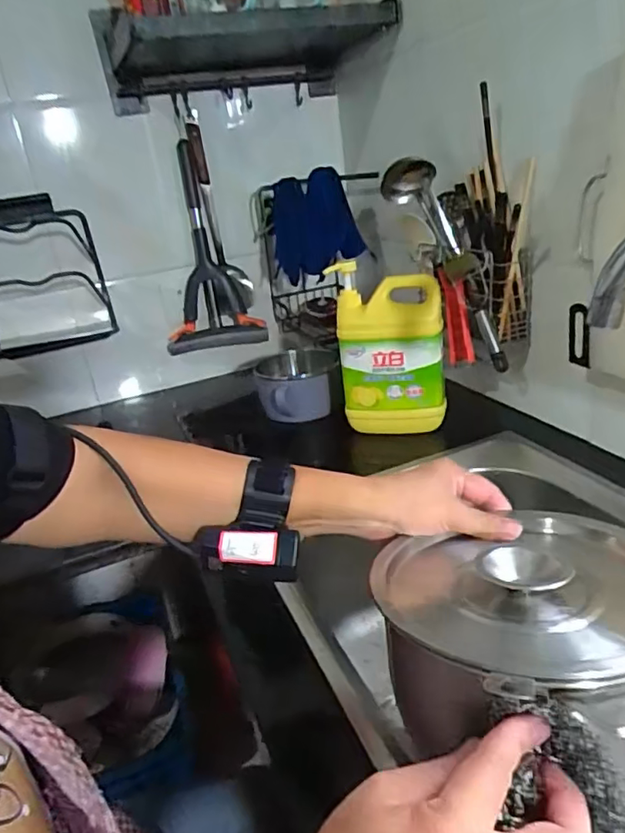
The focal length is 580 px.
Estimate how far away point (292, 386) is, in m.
0.945
